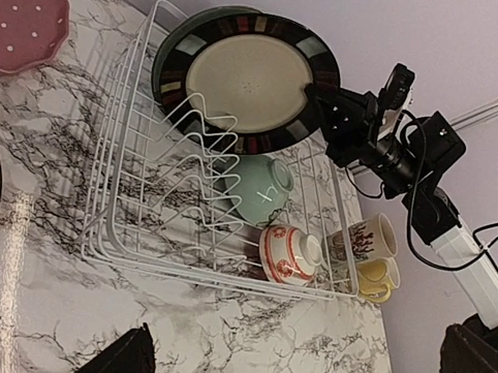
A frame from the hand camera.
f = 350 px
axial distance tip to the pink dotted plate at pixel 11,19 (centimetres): 26.1
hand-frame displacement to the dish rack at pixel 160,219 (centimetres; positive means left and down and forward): 16.1, 13.2, 27.3
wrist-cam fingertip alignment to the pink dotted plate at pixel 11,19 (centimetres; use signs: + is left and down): 31.9, -12.6
